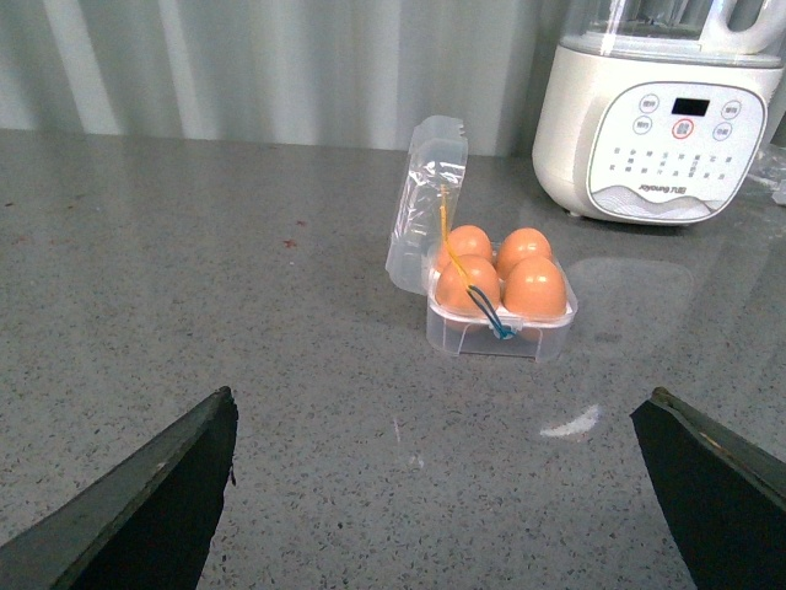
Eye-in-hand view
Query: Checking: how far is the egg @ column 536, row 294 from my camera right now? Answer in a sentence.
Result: The egg @ column 536, row 294 is at a depth of 0.310 meters.
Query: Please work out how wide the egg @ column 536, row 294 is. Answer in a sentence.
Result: In reality, the egg @ column 536, row 294 is 0.038 meters wide.
